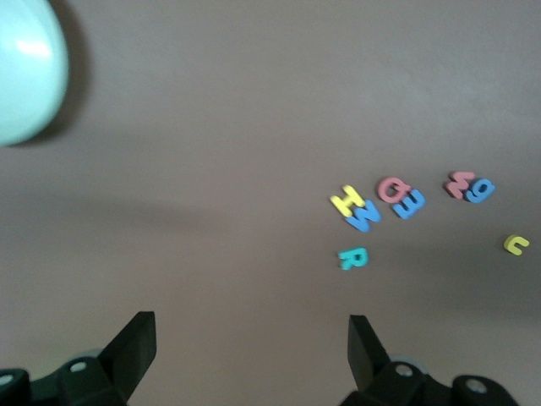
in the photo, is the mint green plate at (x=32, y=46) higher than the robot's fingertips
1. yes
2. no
1
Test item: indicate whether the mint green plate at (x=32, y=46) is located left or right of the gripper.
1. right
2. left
2
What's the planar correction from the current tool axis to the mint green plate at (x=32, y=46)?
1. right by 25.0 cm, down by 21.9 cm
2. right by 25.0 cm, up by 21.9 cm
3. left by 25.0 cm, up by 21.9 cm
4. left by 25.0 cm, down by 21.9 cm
3
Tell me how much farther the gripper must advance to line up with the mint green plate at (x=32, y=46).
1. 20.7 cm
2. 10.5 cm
1
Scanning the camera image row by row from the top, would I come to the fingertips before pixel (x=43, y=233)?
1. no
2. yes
1
